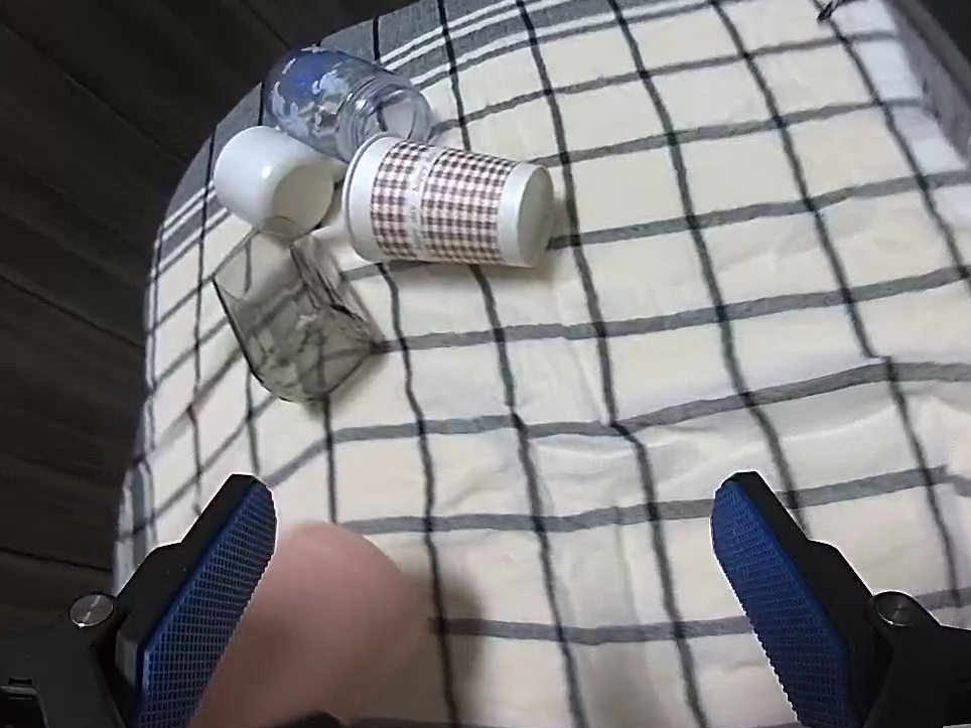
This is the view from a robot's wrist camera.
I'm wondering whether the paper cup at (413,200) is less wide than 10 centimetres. yes
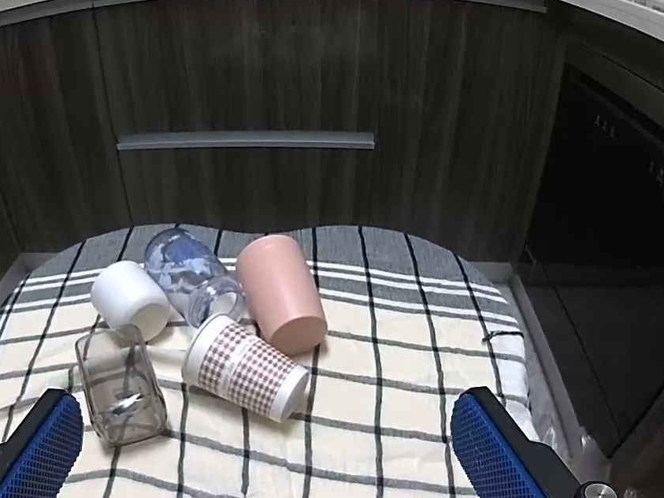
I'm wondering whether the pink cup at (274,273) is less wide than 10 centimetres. yes
